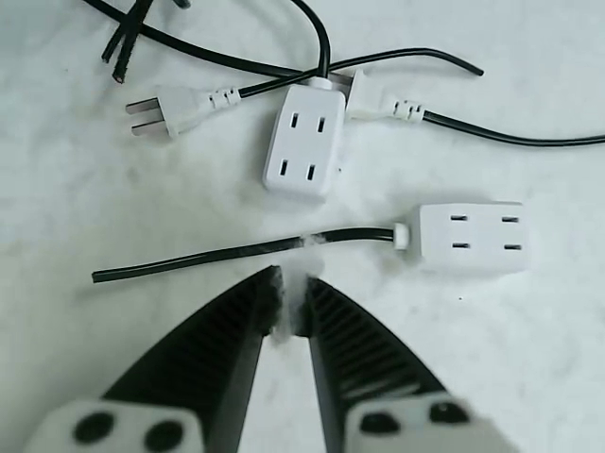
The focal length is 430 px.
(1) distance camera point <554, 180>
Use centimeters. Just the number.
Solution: 20.8
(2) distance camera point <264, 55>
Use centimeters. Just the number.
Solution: 21.9
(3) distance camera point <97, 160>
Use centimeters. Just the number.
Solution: 20.0
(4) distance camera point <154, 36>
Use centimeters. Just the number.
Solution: 21.6
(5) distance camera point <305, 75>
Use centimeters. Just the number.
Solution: 20.8
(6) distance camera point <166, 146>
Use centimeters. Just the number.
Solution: 20.4
